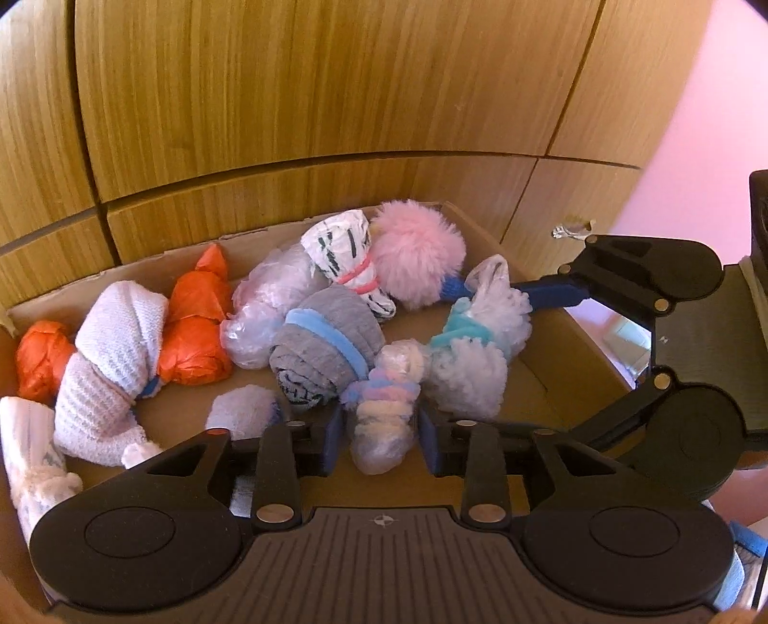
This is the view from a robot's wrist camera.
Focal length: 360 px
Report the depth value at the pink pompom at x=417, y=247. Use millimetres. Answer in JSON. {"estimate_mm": 190}
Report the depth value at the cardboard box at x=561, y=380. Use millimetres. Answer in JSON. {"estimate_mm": 185}
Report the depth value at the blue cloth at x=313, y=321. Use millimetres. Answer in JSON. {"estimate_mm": 146}
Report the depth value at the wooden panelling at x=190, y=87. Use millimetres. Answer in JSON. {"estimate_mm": 116}
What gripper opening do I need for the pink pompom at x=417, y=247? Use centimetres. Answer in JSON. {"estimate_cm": 5.0}
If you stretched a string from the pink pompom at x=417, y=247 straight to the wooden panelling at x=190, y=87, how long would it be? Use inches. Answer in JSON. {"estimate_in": 5.6}
